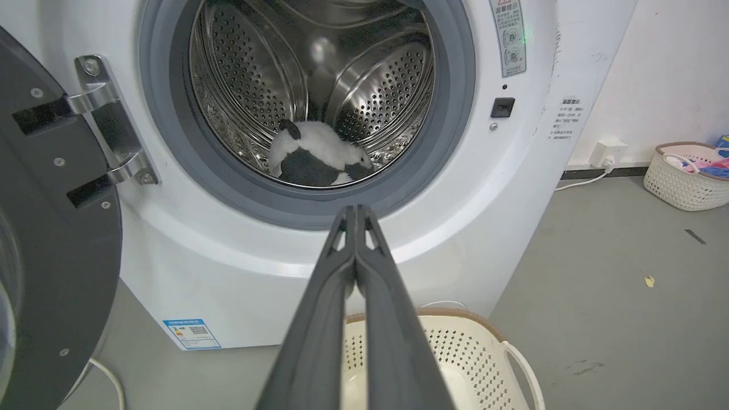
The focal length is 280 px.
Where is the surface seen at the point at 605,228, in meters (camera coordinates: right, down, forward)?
(0.761, 0.094, 0.824)

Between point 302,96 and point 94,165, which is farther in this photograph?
point 302,96

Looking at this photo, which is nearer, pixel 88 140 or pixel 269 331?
pixel 88 140

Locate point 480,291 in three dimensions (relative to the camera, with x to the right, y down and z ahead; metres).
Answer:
(0.209, 0.161, 0.474)

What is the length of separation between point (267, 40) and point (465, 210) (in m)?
0.520

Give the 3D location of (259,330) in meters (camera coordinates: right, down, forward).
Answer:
(-0.179, 0.240, 0.499)

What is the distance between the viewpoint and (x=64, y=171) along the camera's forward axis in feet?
0.767

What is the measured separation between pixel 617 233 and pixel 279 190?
3.240ft

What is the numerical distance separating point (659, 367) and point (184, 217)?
901 millimetres

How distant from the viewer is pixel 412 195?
0.364m

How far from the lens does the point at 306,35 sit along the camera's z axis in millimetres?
578

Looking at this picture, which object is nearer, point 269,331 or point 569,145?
point 569,145

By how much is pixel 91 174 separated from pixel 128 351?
1.656ft

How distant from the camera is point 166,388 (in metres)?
0.503

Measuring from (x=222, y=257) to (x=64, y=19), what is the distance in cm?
29.8

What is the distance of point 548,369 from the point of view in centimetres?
51.8

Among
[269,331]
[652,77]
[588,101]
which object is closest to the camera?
[588,101]

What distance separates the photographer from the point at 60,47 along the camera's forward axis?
0.233 meters

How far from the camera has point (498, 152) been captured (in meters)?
0.333

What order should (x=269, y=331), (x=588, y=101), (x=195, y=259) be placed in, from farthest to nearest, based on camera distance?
1. (x=269, y=331)
2. (x=195, y=259)
3. (x=588, y=101)

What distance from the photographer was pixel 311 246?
40.8 cm

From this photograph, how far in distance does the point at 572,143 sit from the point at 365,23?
46.3 centimetres

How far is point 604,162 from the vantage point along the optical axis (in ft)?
3.139
